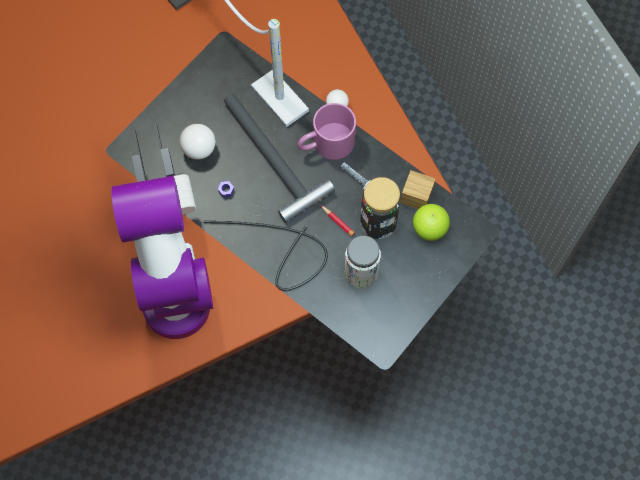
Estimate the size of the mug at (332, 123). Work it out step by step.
Actual span ≈ 10.3 cm
Endpoints: (322, 155), (339, 103)
Span in the image = √((339 − 322)² + (155 − 103)²) = 55 px
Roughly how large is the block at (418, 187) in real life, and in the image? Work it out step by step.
Actual span ≈ 6.1 cm
Endpoints: (412, 206), (423, 174)
Span in the image = √((423 − 412)² + (206 − 174)²) = 34 px
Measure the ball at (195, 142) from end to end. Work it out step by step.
Actual span ≈ 6.4 cm
Endpoints: (179, 142), (214, 142)
Span in the image = 214 − 179 = 35 px
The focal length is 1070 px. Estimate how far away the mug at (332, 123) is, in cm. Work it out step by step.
Depth = focal length × actual span ÷ span in the image = 1070 × 10.3 ÷ 55 = 200.4 cm
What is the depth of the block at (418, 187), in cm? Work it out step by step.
Depth = focal length × actual span ÷ span in the image = 1070 × 6.1 ÷ 34 = 192.0 cm
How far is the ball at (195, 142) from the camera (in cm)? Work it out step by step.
Depth = focal length × actual span ÷ span in the image = 1070 × 6.4 ÷ 35 = 195.7 cm
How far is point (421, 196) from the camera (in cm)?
195.1
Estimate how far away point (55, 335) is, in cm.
191.0
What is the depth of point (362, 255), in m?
1.833
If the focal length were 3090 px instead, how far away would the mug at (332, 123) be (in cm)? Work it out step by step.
Depth = focal length × actual span ÷ span in the image = 3090 × 10.3 ÷ 55 = 578.7 cm
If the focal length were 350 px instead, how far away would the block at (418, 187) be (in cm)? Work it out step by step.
Depth = focal length × actual span ÷ span in the image = 350 × 6.1 ÷ 34 = 62.8 cm
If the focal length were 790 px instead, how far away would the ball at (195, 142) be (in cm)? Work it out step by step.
Depth = focal length × actual span ÷ span in the image = 790 × 6.4 ÷ 35 = 144.5 cm
